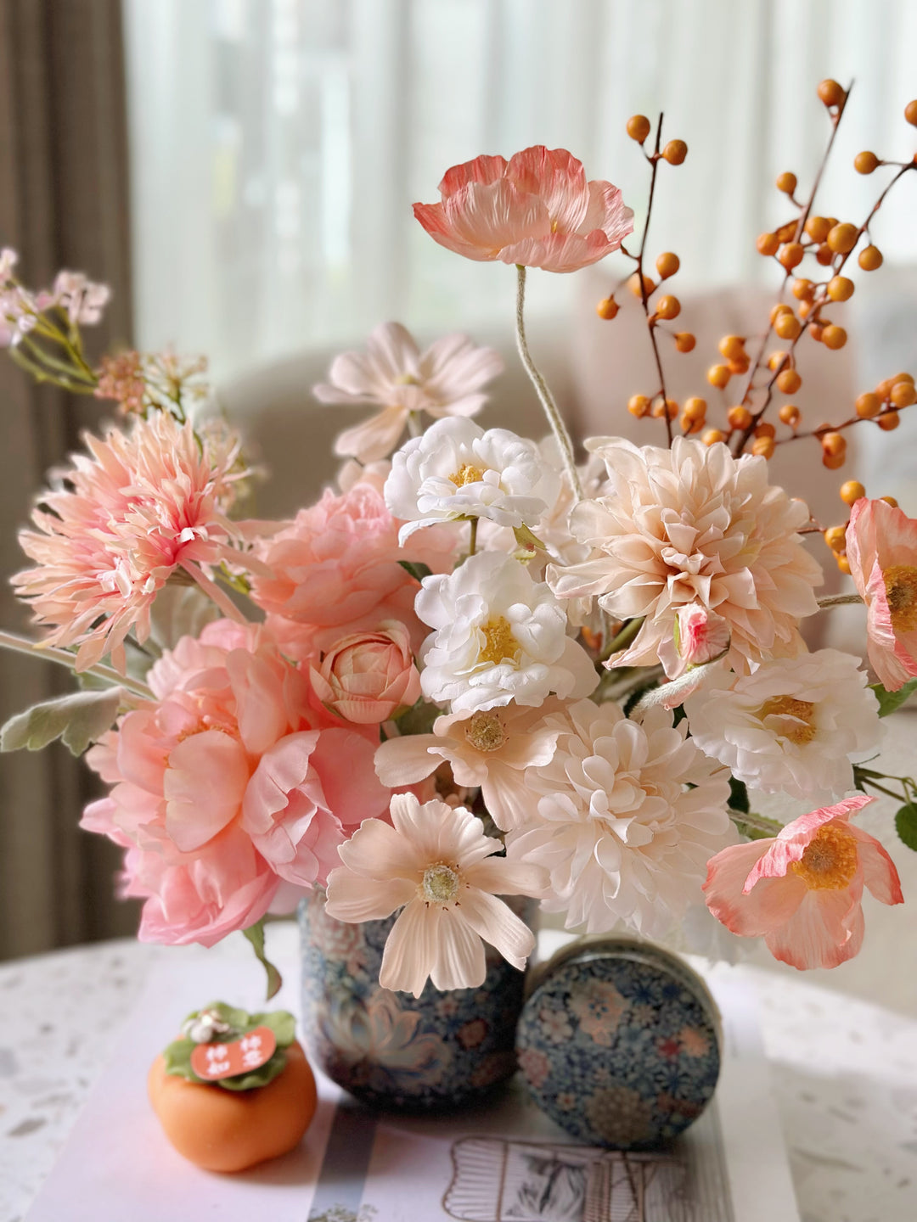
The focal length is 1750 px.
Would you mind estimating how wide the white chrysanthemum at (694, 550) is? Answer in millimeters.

90 mm

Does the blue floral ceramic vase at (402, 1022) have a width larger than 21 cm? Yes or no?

No

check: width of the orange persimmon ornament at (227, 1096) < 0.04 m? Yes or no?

No

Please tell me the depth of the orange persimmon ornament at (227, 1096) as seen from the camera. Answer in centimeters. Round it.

77 cm

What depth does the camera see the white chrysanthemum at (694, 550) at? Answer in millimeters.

605 mm

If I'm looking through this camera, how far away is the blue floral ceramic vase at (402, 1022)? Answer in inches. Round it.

30 in

